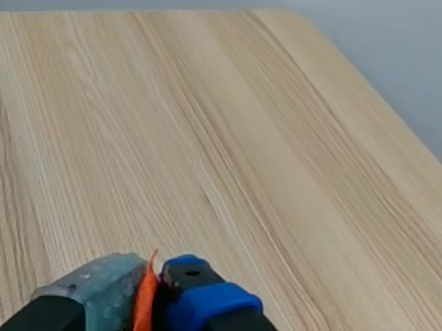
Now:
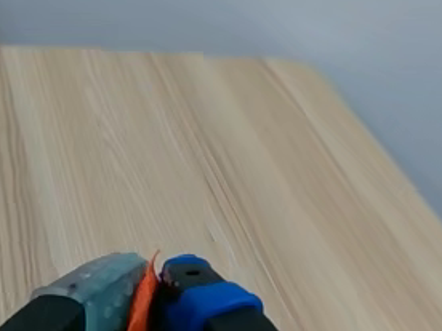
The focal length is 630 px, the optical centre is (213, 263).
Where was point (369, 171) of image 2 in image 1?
[370, 122]
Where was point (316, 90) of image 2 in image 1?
[311, 40]
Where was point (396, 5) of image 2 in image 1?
out of view
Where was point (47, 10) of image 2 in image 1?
out of view
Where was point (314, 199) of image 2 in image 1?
[314, 153]
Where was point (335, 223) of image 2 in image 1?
[337, 177]
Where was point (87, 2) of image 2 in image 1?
out of view
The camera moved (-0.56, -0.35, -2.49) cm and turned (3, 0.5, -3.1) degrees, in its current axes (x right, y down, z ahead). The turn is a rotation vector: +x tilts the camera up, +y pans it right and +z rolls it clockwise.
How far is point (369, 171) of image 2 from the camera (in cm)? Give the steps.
Same point in image 1: (370, 122)
Lens distortion: small
Corrected for the turn = (370, 122) rotated by (-3, -0.5, 3.1) degrees = (369, 165)
Parallax in y = 165 - 171 = -6 px, too small to triangulate
Depth ≈ 67.6 cm
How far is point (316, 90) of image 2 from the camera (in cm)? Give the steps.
Same point in image 1: (311, 40)
Lens distortion: small
Corrected for the turn = (311, 40) rotated by (-3, -0.5, 3.1) degrees = (315, 82)
Parallax in y = 82 - 90 = -8 px, too small to triangulate
Depth ≈ 77.9 cm
